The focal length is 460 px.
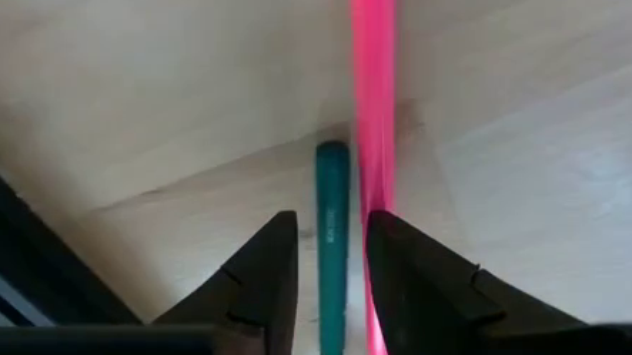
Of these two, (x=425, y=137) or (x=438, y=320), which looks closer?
(x=438, y=320)

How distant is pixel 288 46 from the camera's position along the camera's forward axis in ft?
0.31

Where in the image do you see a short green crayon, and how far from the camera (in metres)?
[333,251], 0.122 metres

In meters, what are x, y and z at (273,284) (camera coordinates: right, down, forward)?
(-0.007, 0.016, 0.070)

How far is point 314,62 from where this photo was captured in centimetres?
9.8

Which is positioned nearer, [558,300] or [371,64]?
[371,64]

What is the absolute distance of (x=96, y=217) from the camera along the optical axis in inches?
5.21

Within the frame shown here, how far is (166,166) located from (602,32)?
0.331 ft

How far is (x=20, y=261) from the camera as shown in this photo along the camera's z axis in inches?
5.02

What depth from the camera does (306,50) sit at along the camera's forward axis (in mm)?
96

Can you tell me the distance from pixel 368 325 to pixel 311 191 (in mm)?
54

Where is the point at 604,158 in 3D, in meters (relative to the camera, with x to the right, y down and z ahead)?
(0.064, -0.004, 0.107)

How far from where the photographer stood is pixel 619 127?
10.2cm

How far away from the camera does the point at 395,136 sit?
107 millimetres

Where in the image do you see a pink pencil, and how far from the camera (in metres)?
(368, 107), 0.099 metres

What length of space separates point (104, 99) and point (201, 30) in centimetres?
3.2

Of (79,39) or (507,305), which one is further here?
(79,39)

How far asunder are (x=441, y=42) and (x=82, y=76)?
0.08 metres

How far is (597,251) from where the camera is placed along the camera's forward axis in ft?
0.41
